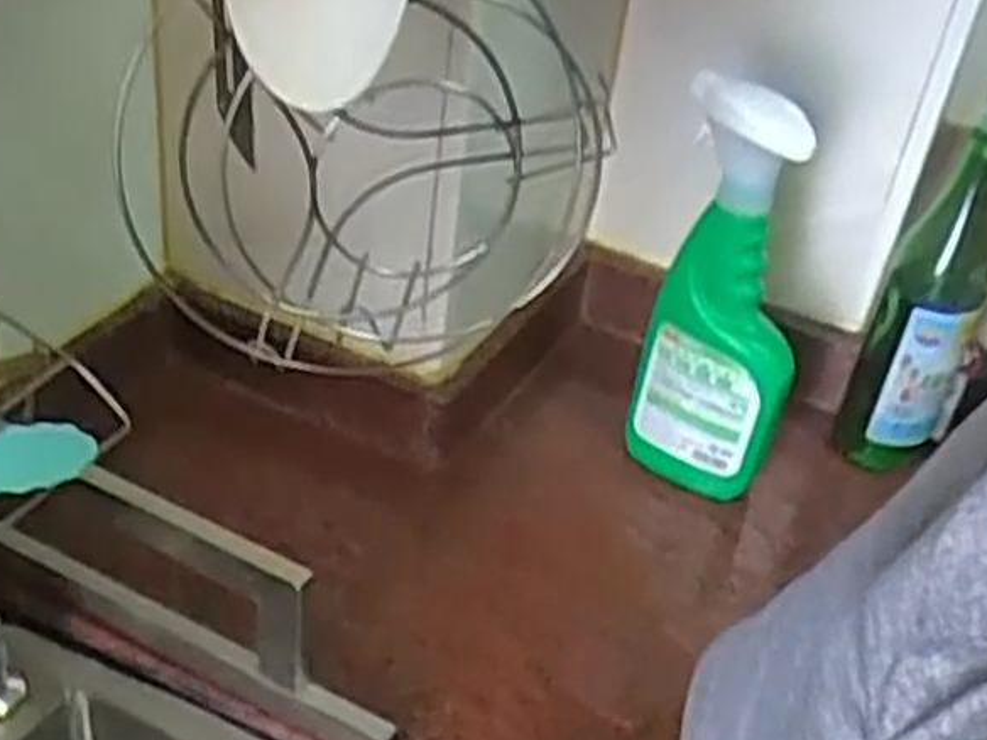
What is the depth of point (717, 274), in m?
0.79
